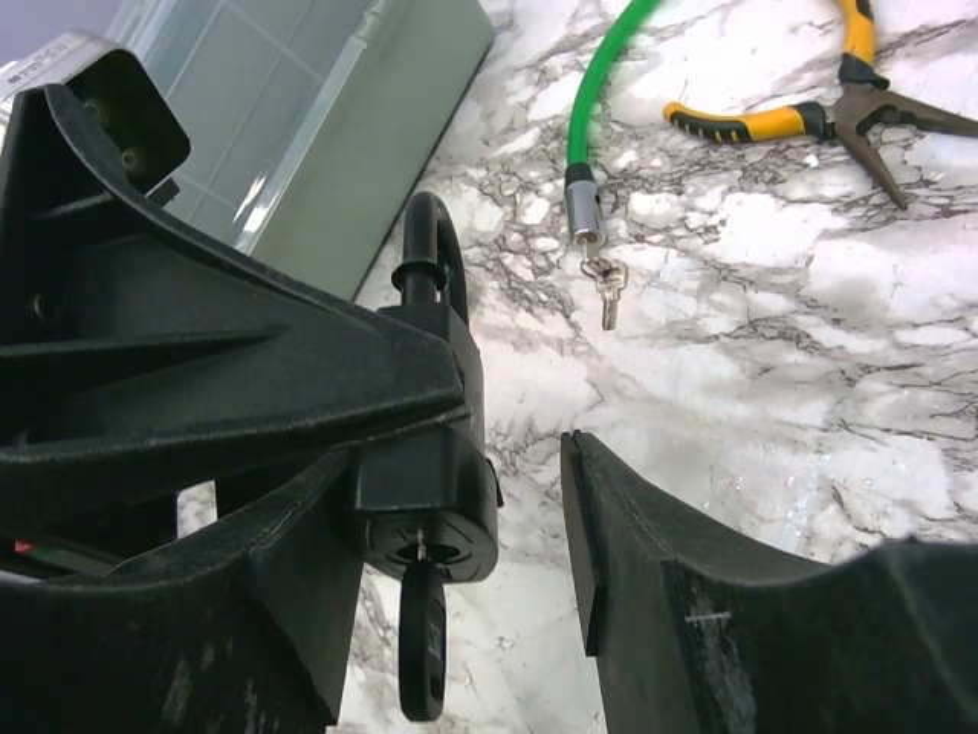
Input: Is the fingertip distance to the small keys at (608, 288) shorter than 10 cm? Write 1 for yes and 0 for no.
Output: 0
